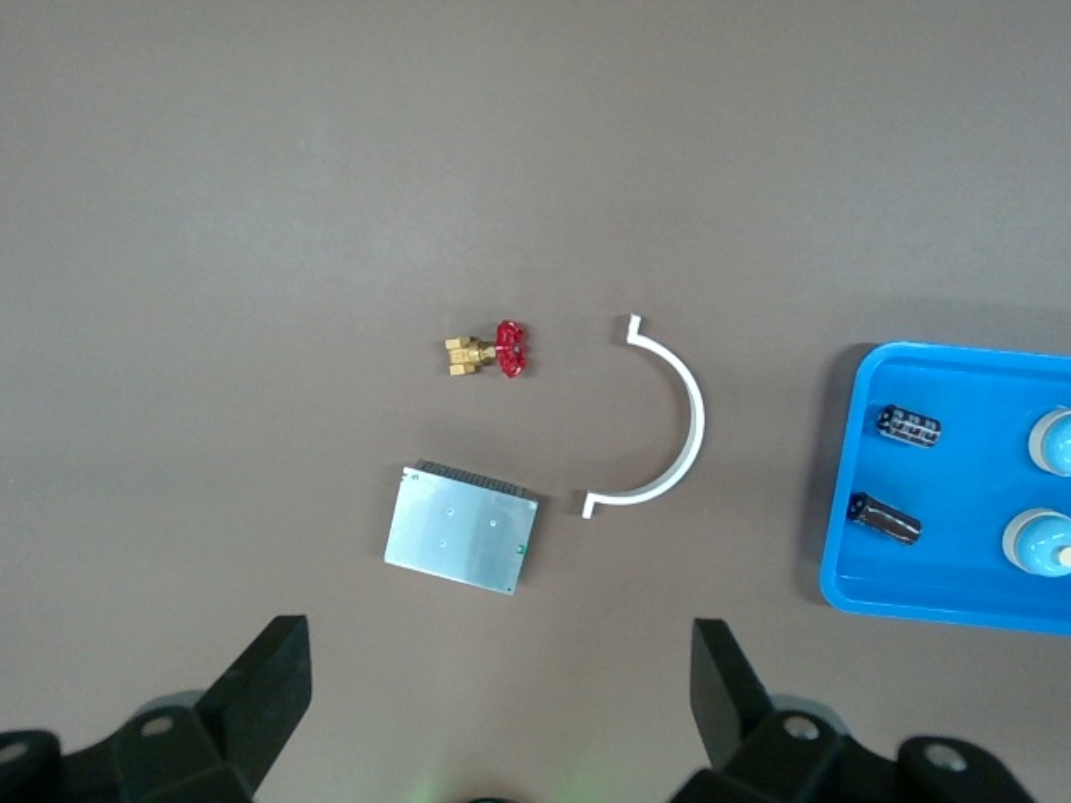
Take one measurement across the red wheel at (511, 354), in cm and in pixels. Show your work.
Real span ≈ 4.9 cm
Opposite edges: (511, 322), (511, 377)
Span in the image = 377 - 322 = 55 px
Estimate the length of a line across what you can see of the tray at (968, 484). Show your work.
Real span ≈ 26.5 cm
Opposite edges: (943, 621), (969, 348)
Span in the image = sqrt((969 - 943)^2 + (621 - 348)^2) = 274 px
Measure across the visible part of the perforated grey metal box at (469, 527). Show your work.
Real span ≈ 13.0 cm
Opposite edges: (395, 508), (528, 543)
Span in the image = sqrt((528 - 395)^2 + (543 - 508)^2) = 138 px
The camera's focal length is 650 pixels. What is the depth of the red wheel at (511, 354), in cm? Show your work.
Distance = focal length * real span / span in the image = 650 * 4.9 / 55 = 57.9 cm
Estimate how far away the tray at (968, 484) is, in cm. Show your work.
Distance = focal length * real span / span in the image = 650 * 26.5 / 274 = 62.9 cm
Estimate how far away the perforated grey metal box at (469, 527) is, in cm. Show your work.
Distance = focal length * real span / span in the image = 650 * 13.0 / 138 = 61.2 cm
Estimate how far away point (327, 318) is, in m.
0.625
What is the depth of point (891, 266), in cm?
59.5
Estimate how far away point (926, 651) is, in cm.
65.9
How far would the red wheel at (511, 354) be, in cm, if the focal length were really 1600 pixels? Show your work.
Distance = focal length * real span / span in the image = 1600 * 4.9 / 55 = 142.5 cm
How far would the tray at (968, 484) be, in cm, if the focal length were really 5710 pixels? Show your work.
Distance = focal length * real span / span in the image = 5710 * 26.5 / 274 = 552.2 cm
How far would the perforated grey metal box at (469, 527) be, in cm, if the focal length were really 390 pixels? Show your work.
Distance = focal length * real span / span in the image = 390 * 13.0 / 138 = 36.7 cm
